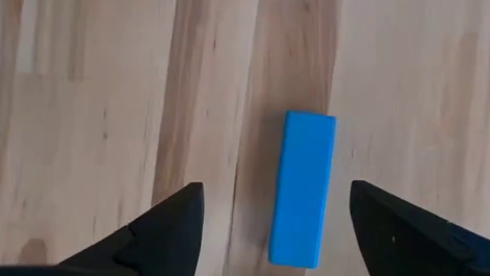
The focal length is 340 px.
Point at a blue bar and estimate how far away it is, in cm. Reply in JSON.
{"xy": [303, 189], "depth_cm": 16.4}
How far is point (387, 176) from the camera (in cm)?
17.6
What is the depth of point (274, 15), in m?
0.18
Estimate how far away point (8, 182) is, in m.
0.19
